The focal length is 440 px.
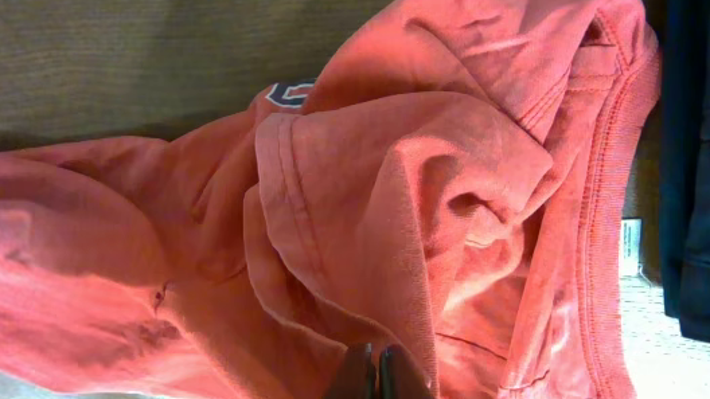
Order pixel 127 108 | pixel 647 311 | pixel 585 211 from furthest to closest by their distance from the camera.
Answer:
pixel 127 108 > pixel 647 311 > pixel 585 211

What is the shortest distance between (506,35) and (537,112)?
0.037 metres

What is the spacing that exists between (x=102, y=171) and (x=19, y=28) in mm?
100

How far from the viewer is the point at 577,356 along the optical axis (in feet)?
0.771

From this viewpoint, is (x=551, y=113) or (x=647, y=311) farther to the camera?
(x=647, y=311)

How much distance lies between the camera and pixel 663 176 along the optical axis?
0.203 meters

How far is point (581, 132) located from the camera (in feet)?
0.666

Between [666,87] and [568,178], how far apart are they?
5.9cm

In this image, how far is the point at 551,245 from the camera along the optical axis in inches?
8.49

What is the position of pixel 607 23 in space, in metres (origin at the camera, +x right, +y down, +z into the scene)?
(0.111, -0.077, 0.187)

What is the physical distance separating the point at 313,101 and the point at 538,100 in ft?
0.351

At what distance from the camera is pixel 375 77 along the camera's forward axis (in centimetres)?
21.0

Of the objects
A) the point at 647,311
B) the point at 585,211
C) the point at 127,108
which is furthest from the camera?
the point at 127,108

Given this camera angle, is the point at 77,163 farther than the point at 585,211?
Yes

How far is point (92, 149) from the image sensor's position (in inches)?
11.43

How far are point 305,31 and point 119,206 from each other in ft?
0.539

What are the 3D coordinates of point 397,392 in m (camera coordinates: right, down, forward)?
(0.007, 0.031, 0.068)

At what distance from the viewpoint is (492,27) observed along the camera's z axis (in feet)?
0.633

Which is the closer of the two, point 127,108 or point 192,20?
point 192,20

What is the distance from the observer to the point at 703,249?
7.20 inches

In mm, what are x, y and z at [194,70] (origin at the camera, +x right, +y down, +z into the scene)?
(-94, -76, 263)

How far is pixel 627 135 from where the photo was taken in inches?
8.09

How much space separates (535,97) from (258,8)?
0.155 meters
